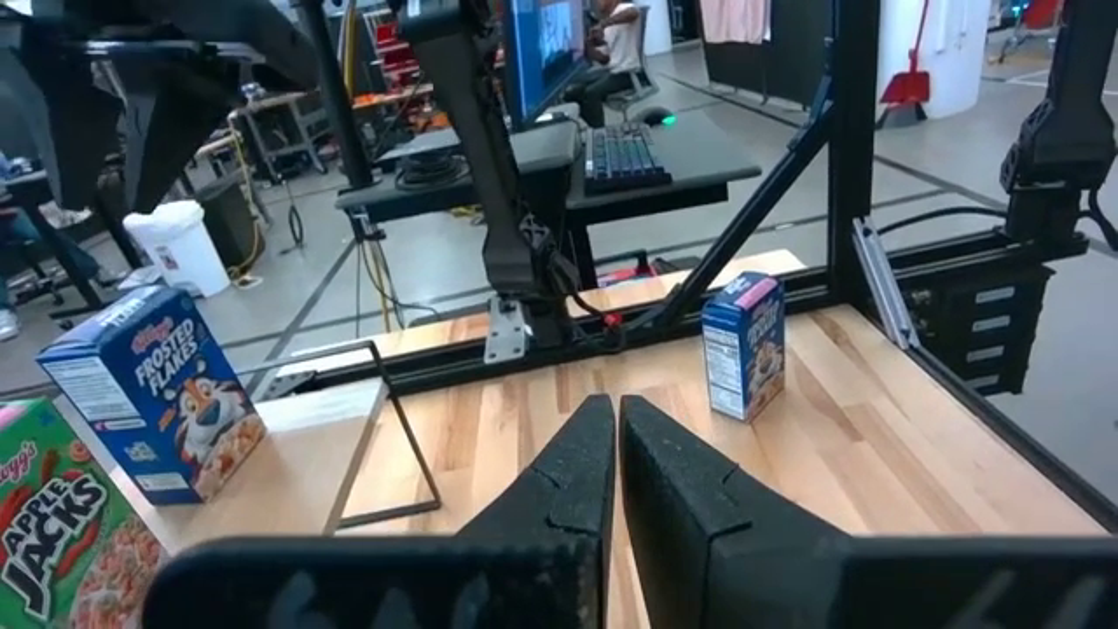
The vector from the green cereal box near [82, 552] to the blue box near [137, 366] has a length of 10 cm.
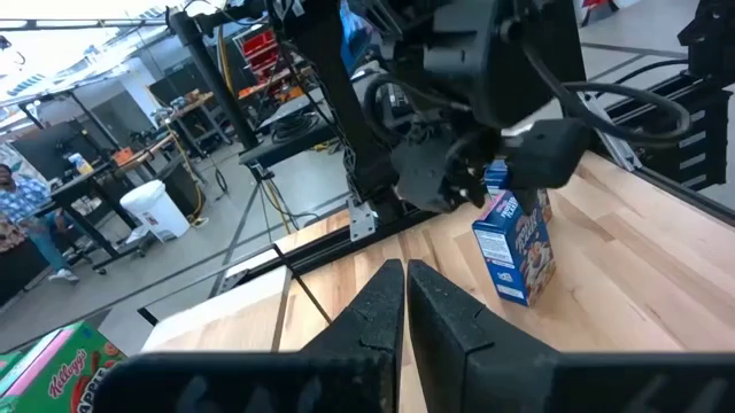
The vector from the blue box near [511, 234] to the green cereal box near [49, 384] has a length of 39 cm.
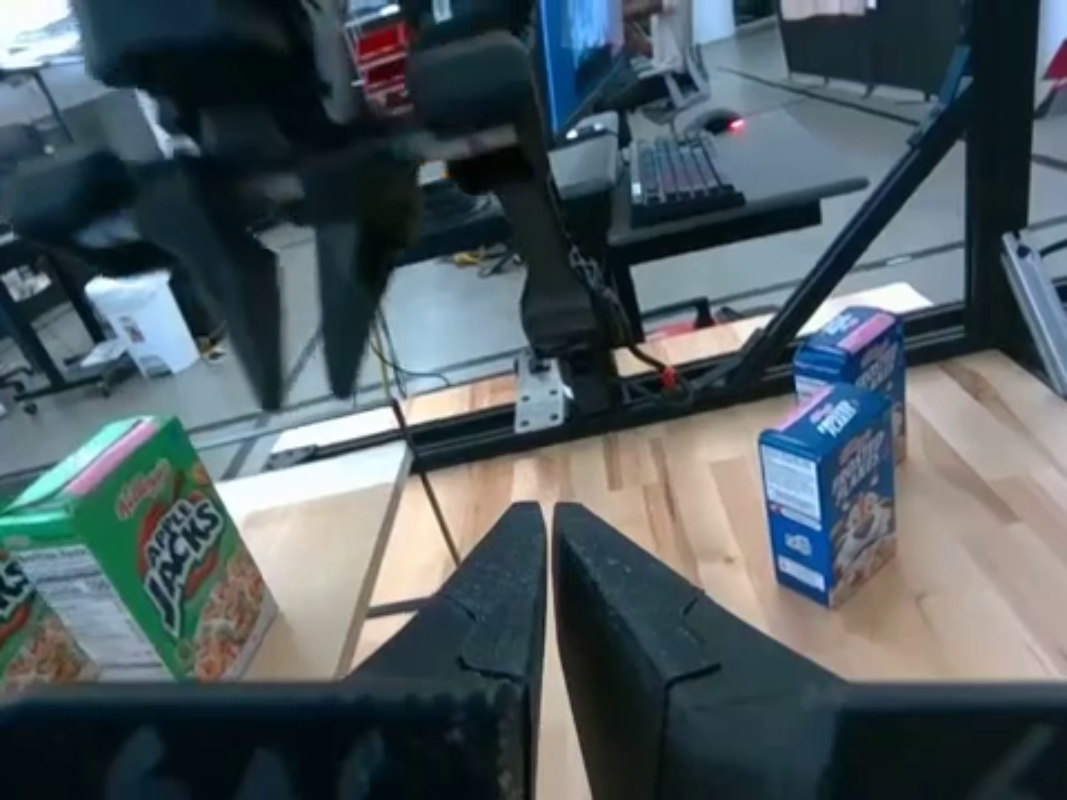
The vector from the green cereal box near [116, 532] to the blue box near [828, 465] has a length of 36 cm.
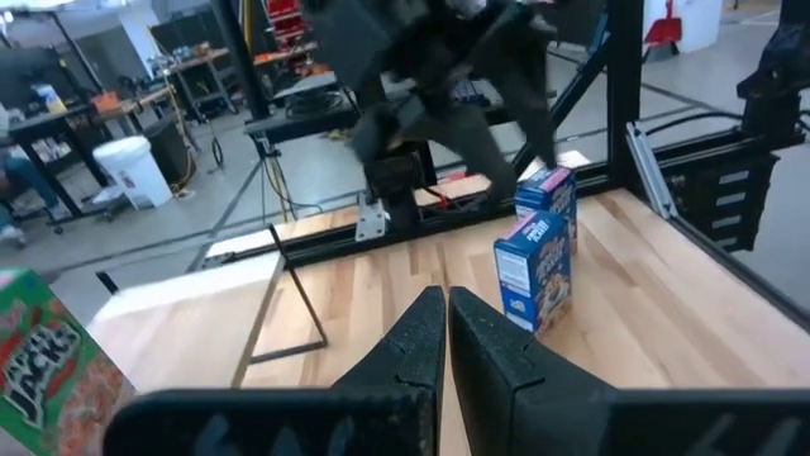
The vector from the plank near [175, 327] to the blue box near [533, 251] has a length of 34 cm.
